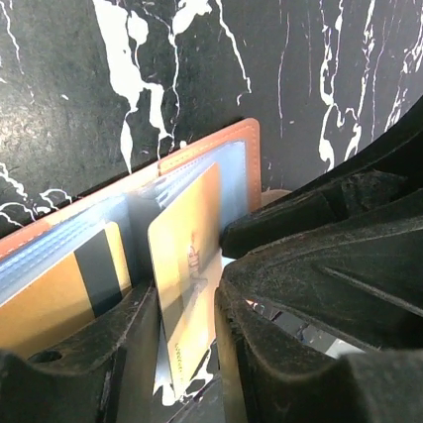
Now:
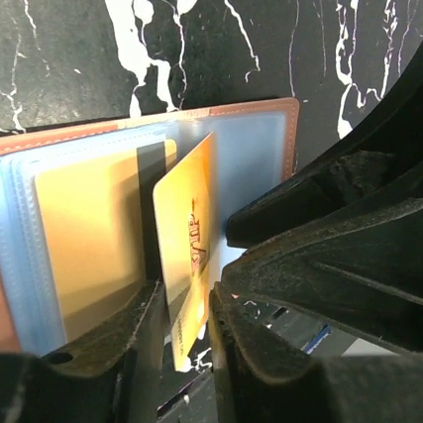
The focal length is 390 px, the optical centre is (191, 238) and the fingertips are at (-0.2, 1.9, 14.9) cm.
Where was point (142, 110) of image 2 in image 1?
[133, 138]
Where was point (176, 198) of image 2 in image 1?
[174, 233]
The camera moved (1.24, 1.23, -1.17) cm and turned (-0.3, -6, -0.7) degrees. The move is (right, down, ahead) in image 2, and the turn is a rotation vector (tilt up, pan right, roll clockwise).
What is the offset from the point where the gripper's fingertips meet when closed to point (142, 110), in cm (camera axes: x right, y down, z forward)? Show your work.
Same point in image 1: (133, 138)
Lens distortion: small
Without the rotation = (133, 138) rotated by (0.3, 6, 0.7) degrees = (175, 136)
Parallax in x = 175 − 142 = 33 px
Pixels from centre = 175 − 191 = -16 px
Depth = (focal length × move right − pixels from centre × move ahead) ÷ parallax = (390 × 1.24 − (-16) × (-1.17)) ÷ 33 = (483.6 − 18.72) ÷ 33 = 464.88 ÷ 33 = 14.1 cm
Right of the camera = (x − centre x) × depth ÷ focal length = (142 − 191) × 14.1 ÷ 390 = -1.8 cm
Down from the camera = (y − centre y) × depth ÷ focal length = (110 − 238) × 14.1 ÷ 390 = -4.6 cm
From the fingertips = (right, down, depth) − fingertips = (-1.8, -4.6, 14.1) − (-0.2, 1.9, 14.9) = (-1.6, -6.5, -0.8) cm
Between the fingers? no
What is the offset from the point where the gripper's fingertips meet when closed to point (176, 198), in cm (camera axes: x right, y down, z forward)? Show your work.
Same point in image 1: (174, 233)
Lens distortion: small
Without the rotation = (174, 233) rotated by (0.3, 6, 0.7) degrees = (215, 231)
Parallax in x = 215 − 176 = 39 px
Pixels from centre = 215 − 191 = 24 px
Depth = (focal length × move right − pixels from centre × move ahead) ÷ parallax = (390 × 1.24 − 24 × (-1.17)) ÷ 39 = (483.6 − (-28.08)) ÷ 39 = 511.68 ÷ 39 = 13.1 cm
Right of the camera = (x − centre x) × depth ÷ focal length = (176 − 191) × 13.1 ÷ 390 = -0.5 cm
Down from the camera = (y − centre y) × depth ÷ focal length = (198 − 238) × 13.1 ÷ 390 = -1.3 cm
From the fingertips = (right, down, depth) − fingertips = (-0.5, -1.3, 13.1) − (-0.2, 1.9, 14.9) = (-0.3, -3.2, -1.8) cm
Between the fingers? no
